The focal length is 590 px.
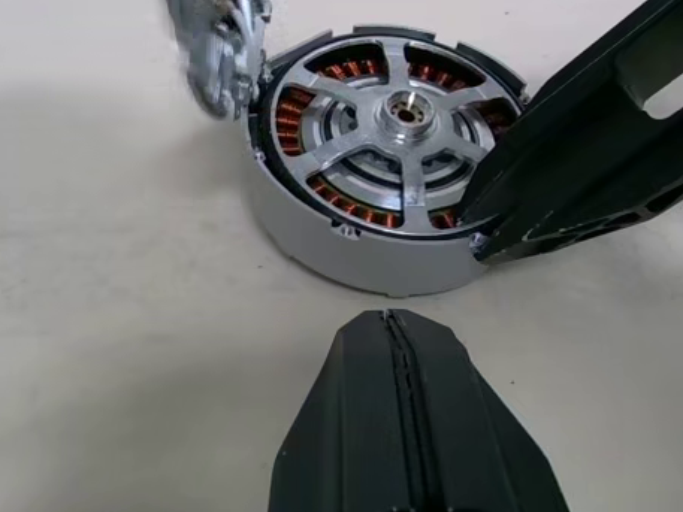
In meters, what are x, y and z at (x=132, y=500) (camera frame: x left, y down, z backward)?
(0.044, 0.052, -0.121)

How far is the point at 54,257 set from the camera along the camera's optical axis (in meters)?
0.172

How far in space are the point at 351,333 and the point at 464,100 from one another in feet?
0.400

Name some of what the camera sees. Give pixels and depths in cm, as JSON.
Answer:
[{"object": "motor housing", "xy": [365, 245], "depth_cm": 15.6}, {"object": "lid", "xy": [208, 9], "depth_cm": 15.6}]

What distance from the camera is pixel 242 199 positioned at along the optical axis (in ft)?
0.634

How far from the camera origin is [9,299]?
0.160m

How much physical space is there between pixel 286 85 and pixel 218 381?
9.1 cm

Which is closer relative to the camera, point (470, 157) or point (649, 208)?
point (649, 208)

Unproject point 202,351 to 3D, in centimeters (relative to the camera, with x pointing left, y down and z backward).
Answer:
(3.6, 2.5, -15.0)

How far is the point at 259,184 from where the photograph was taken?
166mm

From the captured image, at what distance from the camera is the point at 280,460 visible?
7.4cm

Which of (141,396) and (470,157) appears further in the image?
(470,157)

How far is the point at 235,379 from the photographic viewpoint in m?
0.144

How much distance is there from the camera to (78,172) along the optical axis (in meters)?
0.198

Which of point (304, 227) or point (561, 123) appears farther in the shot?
point (304, 227)

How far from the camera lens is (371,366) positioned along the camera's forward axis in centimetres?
7.5

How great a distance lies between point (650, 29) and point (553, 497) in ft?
0.376

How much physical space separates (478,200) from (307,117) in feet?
0.188
